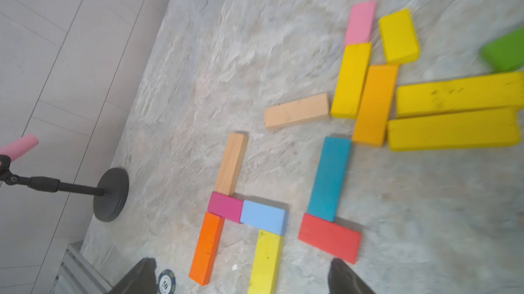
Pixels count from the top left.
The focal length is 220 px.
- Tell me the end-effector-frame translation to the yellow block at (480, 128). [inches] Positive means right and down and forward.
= [8.5, -0.3, 4.8]
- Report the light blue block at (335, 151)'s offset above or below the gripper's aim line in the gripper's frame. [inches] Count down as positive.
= 1.6
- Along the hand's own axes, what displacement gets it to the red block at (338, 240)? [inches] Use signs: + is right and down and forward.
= [4.0, 4.1, 4.0]
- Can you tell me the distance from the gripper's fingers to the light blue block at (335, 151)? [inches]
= 8.0
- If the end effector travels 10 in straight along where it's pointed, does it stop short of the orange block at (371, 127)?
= no
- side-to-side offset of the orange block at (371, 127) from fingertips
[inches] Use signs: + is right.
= 5.7
